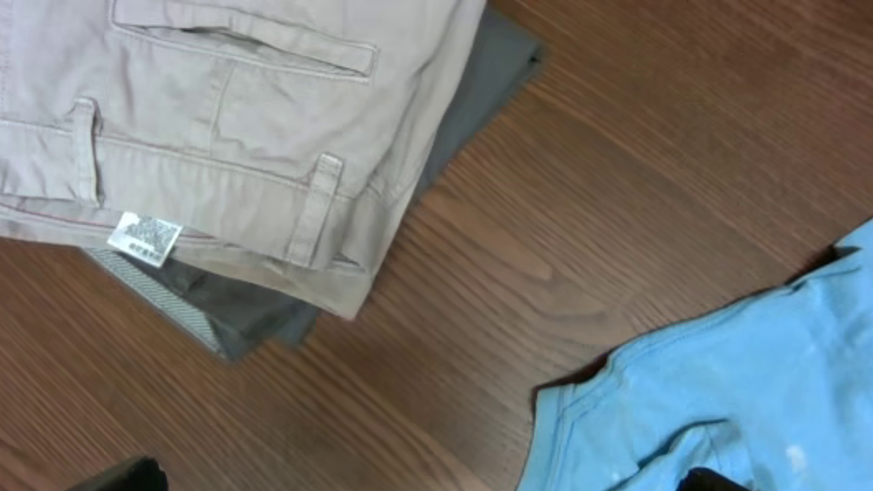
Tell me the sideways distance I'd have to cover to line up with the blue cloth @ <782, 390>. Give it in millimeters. Right by 207 millimeters
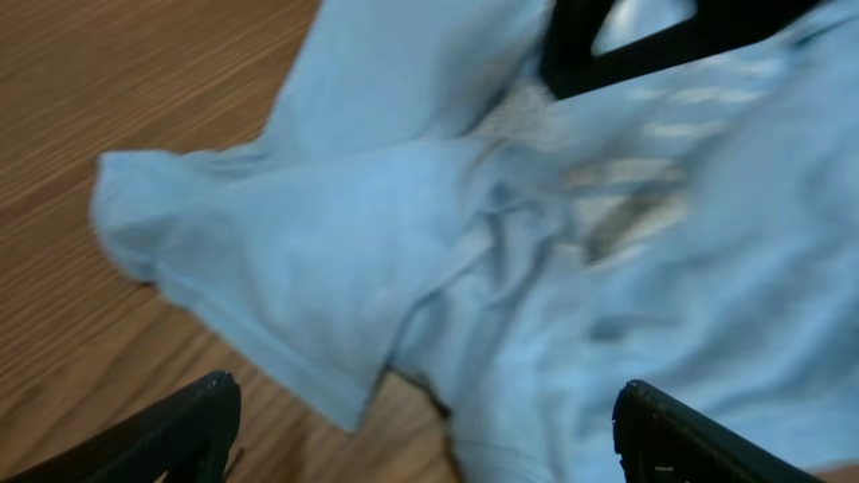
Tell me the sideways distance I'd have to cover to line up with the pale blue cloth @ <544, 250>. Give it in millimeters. Right by 54 millimeters
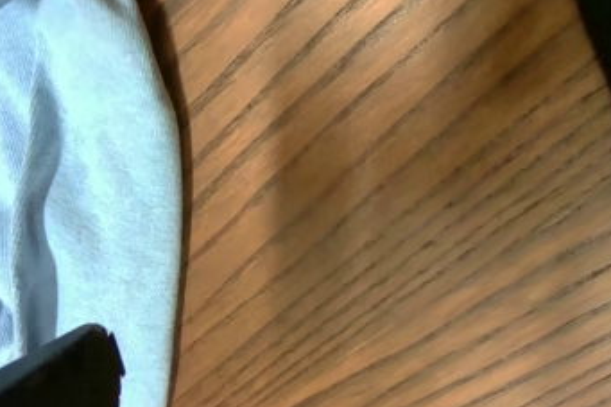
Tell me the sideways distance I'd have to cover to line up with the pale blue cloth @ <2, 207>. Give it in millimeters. Left by 118 millimeters
